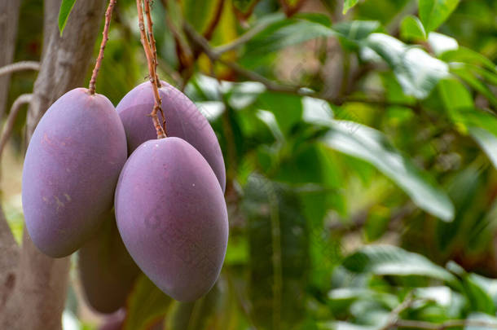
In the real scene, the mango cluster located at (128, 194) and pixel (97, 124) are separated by 5.4 cm, point to point.
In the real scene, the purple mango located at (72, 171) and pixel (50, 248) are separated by 6.0 cm, point to point.
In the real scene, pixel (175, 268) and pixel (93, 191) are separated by 7.7 cm, point to point.
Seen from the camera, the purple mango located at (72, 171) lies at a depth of 64.0 cm.
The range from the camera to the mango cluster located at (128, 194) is 63.8 cm.
